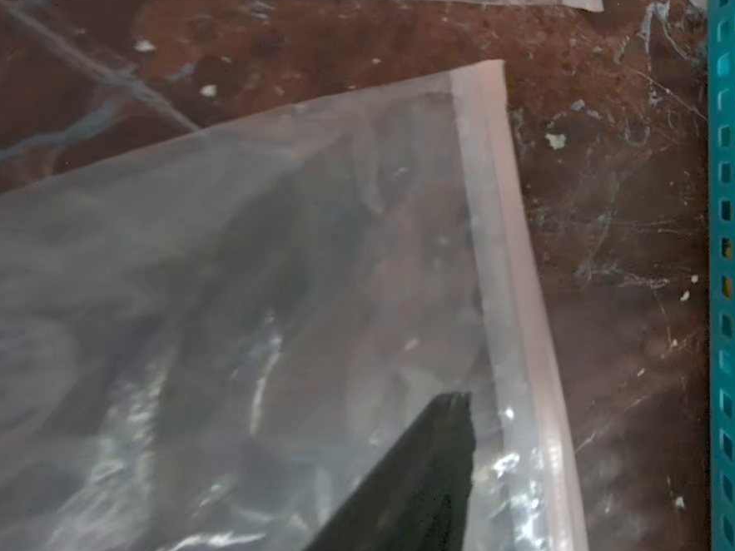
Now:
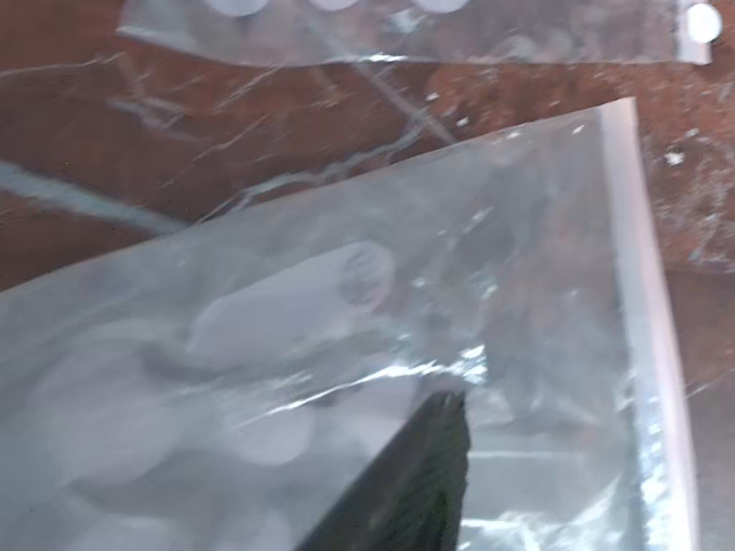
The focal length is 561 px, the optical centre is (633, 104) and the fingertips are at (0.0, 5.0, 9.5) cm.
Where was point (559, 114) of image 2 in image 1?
[388, 81]
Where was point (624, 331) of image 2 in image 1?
[496, 399]
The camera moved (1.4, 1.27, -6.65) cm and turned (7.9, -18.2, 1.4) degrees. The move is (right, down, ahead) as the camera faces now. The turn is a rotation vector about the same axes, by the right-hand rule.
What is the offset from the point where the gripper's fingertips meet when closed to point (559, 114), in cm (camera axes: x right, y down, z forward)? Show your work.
Match in image 1: (388, 81)
Lens distortion: small
Corrected for the turn = (388, 81) rotated by (-7.9, 18.2, -1.4) degrees = (580, 161)
Parallax in y = 161 - 114 = 47 px
Pixels from centre = 161 - 104 = 57 px
Depth = (focal length × move down - pixels from centre × move ahead) / parallax = (561 × 1.27 - 57 × (-6.65)) / 47 = (712.47 - (-379.05)) / 47 = 1091.52 / 47 = 23.2 cm
Right of the camera = (x - centre x) × depth / focal length = (559 - 633) × 23.2 / 561 = -3.1 cm
Down from the camera = (y - centre y) × depth / focal length = (114 - 104) × 23.2 / 561 = 0.4 cm
From the fingertips = (right, down, depth) - fingertips = (-3.1, 0.4, 23.2) - (0.0, 5.0, 9.5) = (-3.1, -4.6, 13.7) cm
Is that point where the fingertips would close? no
